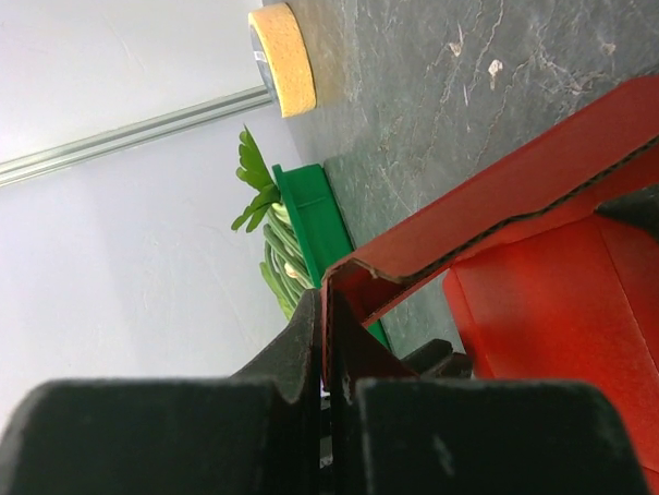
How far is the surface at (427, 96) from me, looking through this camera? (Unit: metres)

0.196m

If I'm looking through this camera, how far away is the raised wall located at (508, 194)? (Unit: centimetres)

9.7cm

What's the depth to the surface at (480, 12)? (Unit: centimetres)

13.9cm

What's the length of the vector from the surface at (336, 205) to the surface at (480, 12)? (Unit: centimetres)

40.1cm

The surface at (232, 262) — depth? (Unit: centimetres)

78.2cm

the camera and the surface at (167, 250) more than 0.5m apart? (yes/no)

yes

